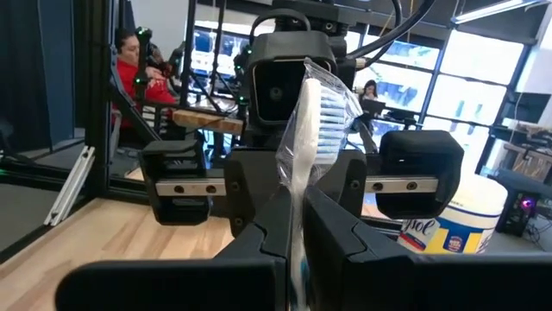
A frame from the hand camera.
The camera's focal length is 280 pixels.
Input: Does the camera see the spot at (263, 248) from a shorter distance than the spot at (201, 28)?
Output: Yes.
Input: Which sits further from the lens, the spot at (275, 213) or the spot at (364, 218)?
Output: The spot at (364, 218).
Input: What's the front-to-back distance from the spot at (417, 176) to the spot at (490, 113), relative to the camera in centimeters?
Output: 419.5 centimeters.
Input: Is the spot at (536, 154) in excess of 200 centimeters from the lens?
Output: Yes.
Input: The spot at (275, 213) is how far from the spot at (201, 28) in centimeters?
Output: 369.5 centimeters.
